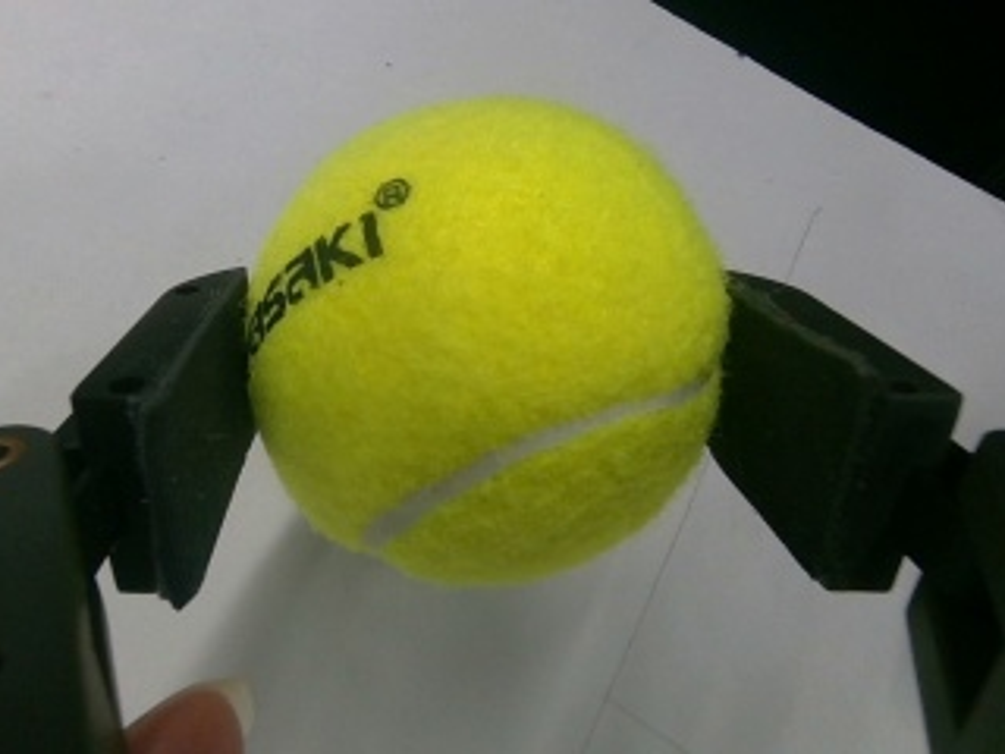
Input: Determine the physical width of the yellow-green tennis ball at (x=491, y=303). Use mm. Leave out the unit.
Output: 53
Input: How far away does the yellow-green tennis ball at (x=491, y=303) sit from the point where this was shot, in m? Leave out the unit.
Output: 0.062
